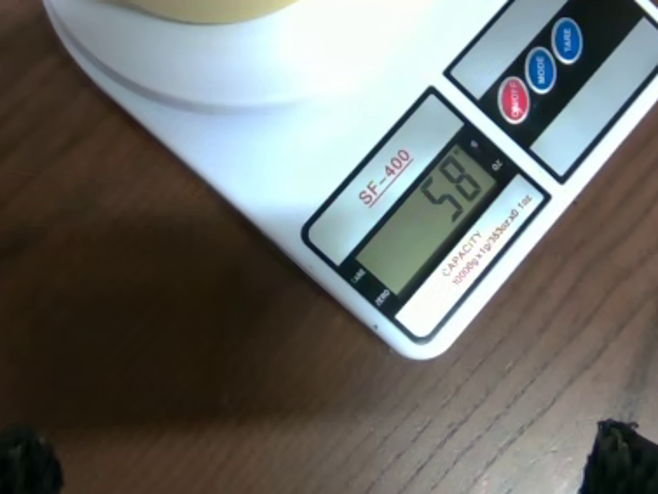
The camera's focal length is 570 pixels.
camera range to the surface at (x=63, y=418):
0.19m
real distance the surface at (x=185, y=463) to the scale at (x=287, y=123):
0.12m
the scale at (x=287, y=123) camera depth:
0.19m
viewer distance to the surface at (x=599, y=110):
0.20m
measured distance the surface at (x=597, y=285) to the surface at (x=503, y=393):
0.05m
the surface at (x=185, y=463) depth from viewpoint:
0.19m
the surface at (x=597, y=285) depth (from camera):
0.20m
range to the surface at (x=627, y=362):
0.20m
